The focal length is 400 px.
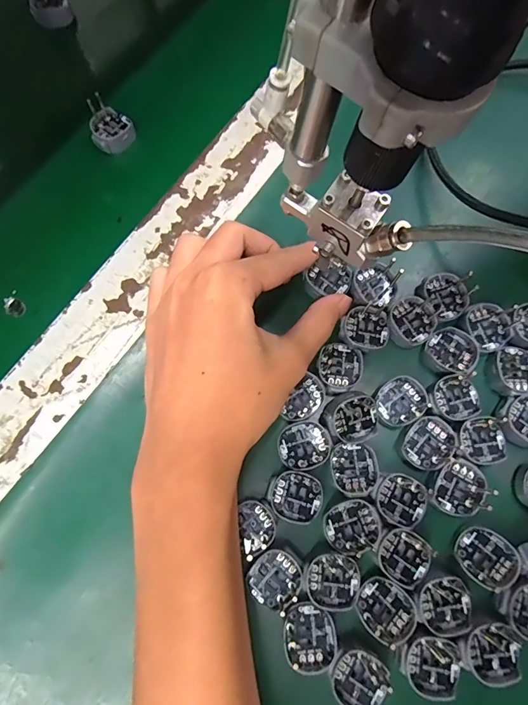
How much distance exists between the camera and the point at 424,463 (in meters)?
0.21

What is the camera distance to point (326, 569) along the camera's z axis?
0.20m

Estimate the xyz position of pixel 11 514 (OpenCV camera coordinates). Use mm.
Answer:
(-129, 83, 204)

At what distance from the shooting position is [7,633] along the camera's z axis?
0.19m

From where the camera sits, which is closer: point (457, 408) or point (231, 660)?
point (231, 660)

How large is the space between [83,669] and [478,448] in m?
0.23

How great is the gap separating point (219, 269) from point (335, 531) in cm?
14.3

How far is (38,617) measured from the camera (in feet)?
0.65

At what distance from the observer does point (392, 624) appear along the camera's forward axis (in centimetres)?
19.3

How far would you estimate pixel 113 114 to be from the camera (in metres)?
0.28

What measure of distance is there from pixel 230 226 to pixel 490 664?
254 millimetres

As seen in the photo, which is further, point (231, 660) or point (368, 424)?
point (368, 424)

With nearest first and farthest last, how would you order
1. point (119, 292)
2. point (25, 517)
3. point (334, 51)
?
point (334, 51), point (25, 517), point (119, 292)

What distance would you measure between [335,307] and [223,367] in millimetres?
84

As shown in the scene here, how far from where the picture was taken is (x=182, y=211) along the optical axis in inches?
10.22

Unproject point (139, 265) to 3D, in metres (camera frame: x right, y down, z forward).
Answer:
(-0.078, -0.054, 0.249)

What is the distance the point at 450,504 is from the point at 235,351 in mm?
138

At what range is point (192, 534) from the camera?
0.530ft

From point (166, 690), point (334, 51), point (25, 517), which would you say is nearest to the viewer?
point (334, 51)

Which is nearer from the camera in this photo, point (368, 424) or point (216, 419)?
point (216, 419)

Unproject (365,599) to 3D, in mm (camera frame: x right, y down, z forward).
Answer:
(50, 121, 196)

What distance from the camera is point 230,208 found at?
0.854 feet

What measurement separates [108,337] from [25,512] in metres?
0.10
